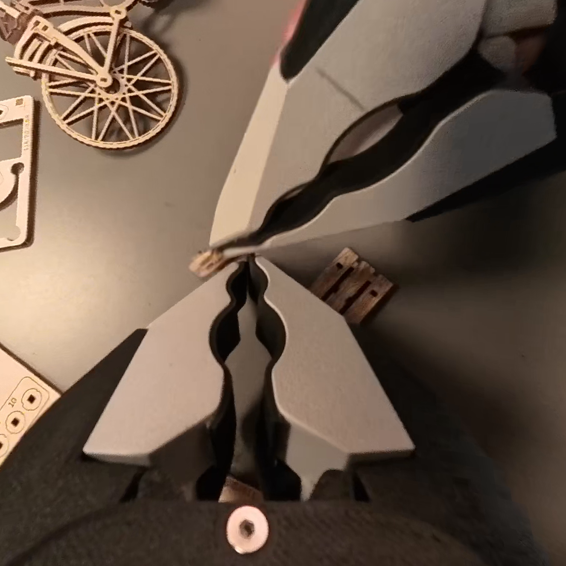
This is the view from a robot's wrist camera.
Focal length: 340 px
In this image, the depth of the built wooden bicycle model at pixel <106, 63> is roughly 169 millimetres.
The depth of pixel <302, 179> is 99 millimetres.
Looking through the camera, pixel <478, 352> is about 142 millimetres away.
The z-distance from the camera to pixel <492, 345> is 143 millimetres.
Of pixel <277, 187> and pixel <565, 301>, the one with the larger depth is pixel <565, 301>.
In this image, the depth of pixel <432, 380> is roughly 140 millimetres.
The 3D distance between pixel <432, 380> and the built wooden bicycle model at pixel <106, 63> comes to 210 millimetres.
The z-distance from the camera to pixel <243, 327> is 148 millimetres.
